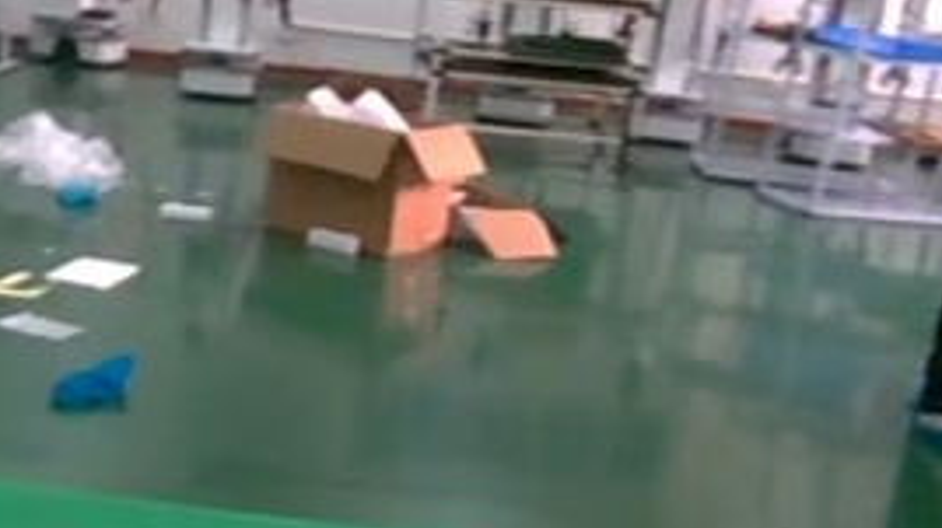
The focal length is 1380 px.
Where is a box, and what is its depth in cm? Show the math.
Position in the image: (376, 187)
Endpoints: (272, 171), (453, 195)
Size in the image = √((453 - 272)² + (195 - 171)²) = 183 px
True size ≈ 59.9 cm
Depth = focal length · true size / size in the image = 1380 · 59.9 / 183 = 451.7 cm
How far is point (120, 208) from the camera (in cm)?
471.8
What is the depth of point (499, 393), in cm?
337.4
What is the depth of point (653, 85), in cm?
603.6
